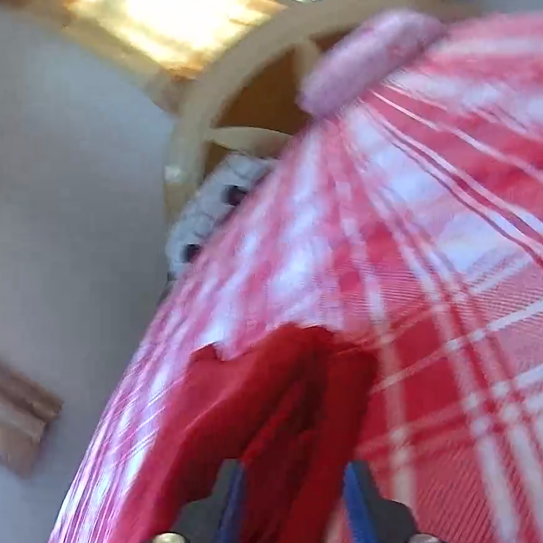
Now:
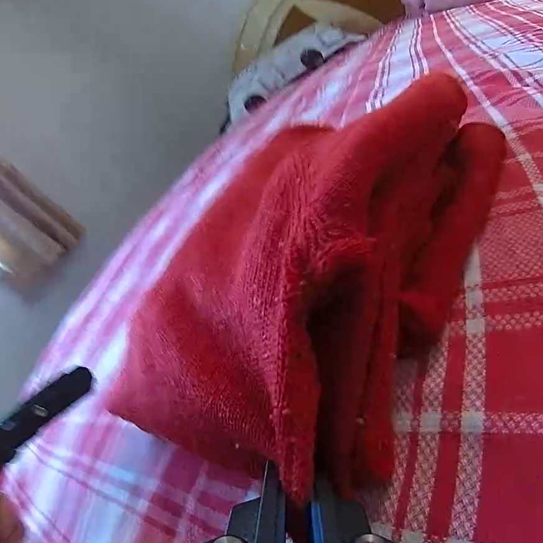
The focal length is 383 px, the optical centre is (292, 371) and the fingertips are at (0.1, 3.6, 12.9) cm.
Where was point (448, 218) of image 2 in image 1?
[309, 480]
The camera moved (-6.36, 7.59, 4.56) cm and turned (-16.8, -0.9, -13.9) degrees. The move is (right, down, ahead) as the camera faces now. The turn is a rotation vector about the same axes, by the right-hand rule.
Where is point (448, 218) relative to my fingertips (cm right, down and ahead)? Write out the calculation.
Match in image 1: (309, 480)
Lens distortion: too large to triangulate
Estimated depth ≈ 14.8 cm
Right of the camera ≈ 6.9 cm
Down from the camera ≈ -6.7 cm
Offset = (right, down, depth) - fingertips = (6.9, -6.7, 14.8) - (0.1, 3.6, 12.9) = (6.8, -10.3, 1.9) cm
Between the fingers? no
